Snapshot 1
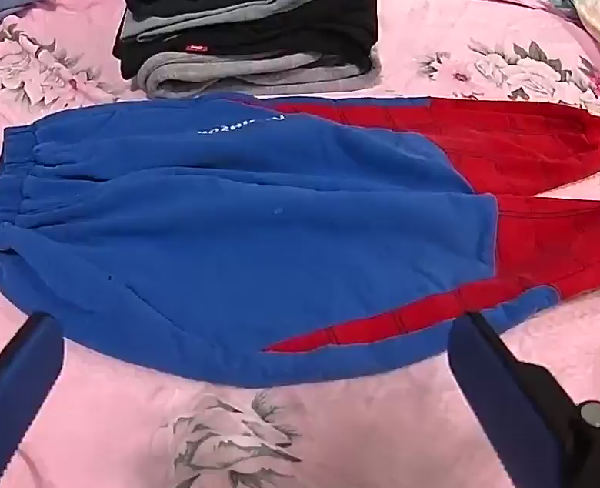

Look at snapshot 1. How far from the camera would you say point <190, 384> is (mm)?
270
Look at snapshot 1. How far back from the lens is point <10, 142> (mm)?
375
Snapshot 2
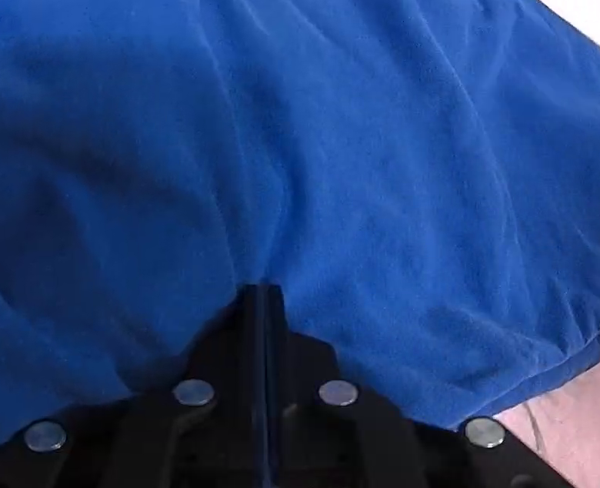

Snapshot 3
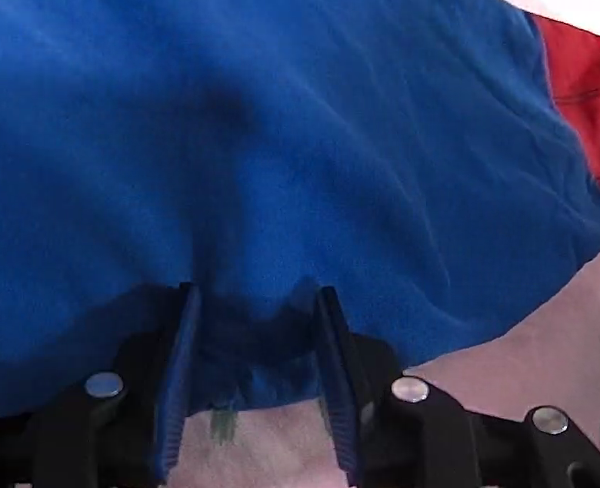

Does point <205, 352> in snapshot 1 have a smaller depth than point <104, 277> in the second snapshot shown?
no
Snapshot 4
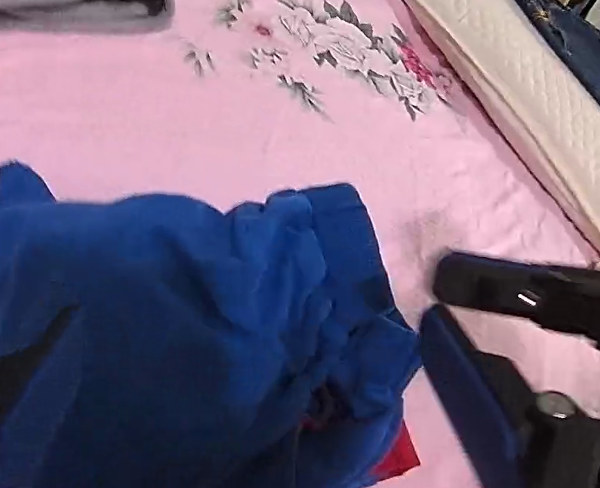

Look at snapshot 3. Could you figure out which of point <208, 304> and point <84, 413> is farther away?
point <208, 304>
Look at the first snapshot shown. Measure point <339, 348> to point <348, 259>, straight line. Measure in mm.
77
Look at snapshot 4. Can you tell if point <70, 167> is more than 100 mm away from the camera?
yes
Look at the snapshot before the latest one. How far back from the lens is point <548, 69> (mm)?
242
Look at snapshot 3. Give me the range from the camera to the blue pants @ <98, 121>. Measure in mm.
111
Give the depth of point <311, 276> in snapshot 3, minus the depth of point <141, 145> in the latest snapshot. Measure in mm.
-177
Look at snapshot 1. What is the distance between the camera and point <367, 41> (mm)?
437
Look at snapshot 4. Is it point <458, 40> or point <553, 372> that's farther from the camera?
point <458, 40>
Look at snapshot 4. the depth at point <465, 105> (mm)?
624
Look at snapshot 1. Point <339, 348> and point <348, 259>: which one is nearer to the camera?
point <339, 348>
